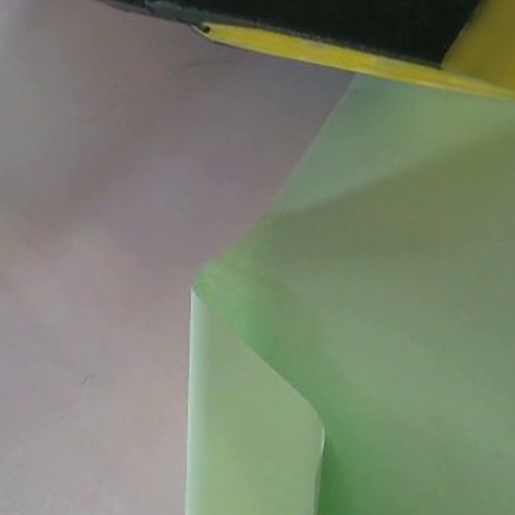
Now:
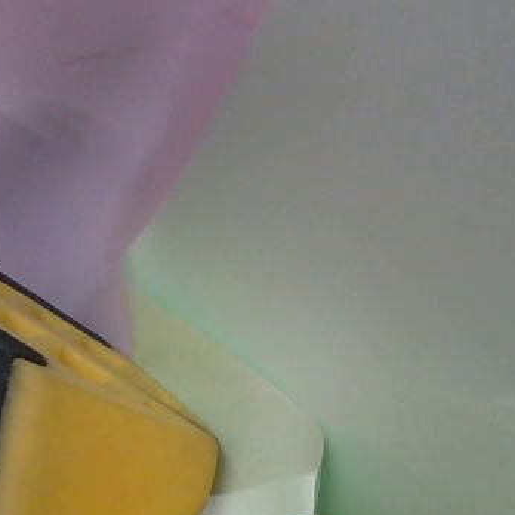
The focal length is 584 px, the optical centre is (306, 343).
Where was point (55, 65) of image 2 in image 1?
[172, 70]
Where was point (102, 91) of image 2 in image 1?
[217, 95]
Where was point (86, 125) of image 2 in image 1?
[200, 126]
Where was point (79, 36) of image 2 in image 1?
[197, 43]
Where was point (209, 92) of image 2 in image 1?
[323, 99]
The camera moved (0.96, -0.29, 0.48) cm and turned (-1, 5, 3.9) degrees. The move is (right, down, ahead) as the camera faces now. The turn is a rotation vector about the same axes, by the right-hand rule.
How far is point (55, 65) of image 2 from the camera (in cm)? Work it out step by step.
In image 1: (172, 70)
Lens distortion: small
Without the rotation = (172, 70) rotated by (1, -5, -3.9) degrees = (96, 62)
Shift in x = 96 - 55 = 41 px
Pixels from centre = 96 - 306 = -210 px
Depth = (focal length * move right - pixels from centre * move ahead) / shift = (584 * 0.96 - (-210) * 0.48) / 41 = (560.64 - (-100.8)) / 41 = 661.44 / 41 = 16.1 cm
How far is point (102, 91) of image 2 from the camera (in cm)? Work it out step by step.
In image 1: (217, 95)
Lens distortion: small
Without the rotation = (217, 95) rotated by (1, -5, -3.9) degrees = (146, 87)
Shift in x = 146 - 102 = 44 px
Pixels from centre = 146 - 306 = -160 px
Depth = (focal length * move right - pixels from centre * move ahead) / shift = (584 * 0.96 - (-160) * 0.48) / 44 = (560.64 - (-76.8)) / 44 = 637.44 / 44 = 14.5 cm
